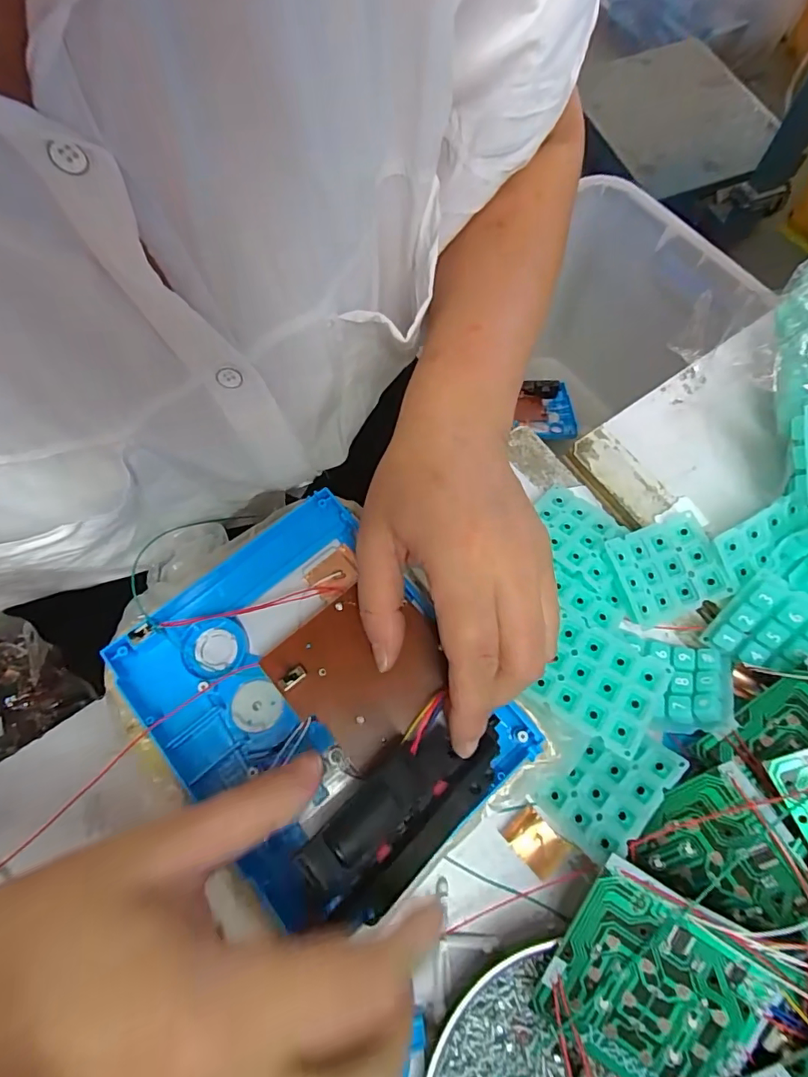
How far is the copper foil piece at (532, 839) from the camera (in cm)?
24.8
